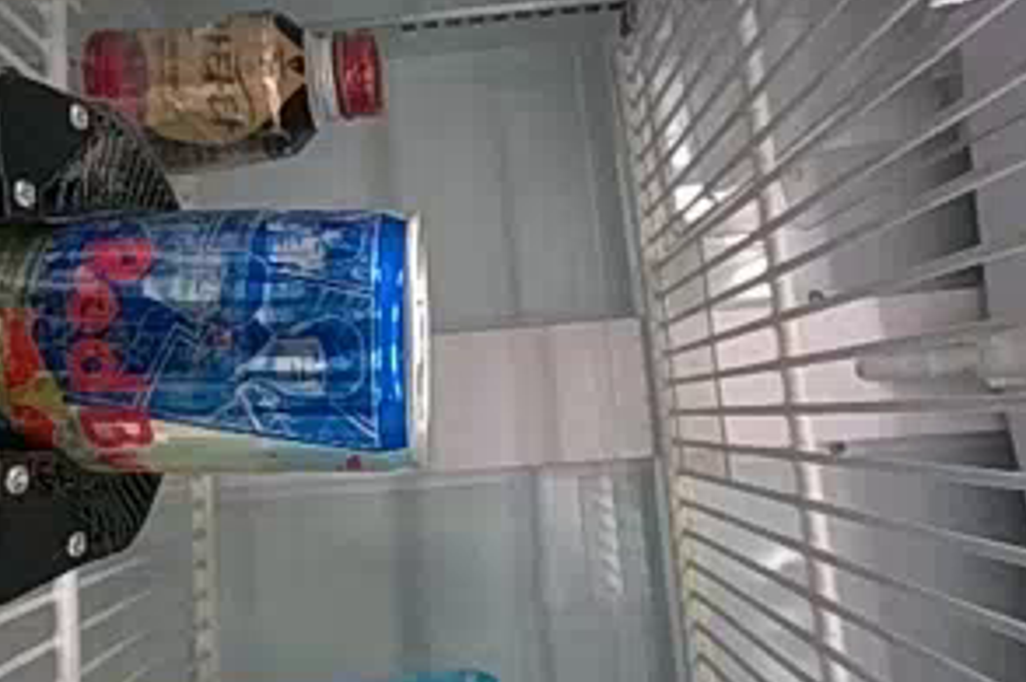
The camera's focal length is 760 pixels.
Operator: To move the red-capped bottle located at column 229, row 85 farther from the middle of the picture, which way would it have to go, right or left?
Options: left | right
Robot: left
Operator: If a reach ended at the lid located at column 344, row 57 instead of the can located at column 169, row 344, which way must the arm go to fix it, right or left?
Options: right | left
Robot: left
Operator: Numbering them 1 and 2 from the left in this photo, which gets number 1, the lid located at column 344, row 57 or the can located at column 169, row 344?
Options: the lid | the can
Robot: the can
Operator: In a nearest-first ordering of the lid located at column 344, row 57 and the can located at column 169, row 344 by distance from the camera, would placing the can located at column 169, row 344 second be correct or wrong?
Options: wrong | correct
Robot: wrong
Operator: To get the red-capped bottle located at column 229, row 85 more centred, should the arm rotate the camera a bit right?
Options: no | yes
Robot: no
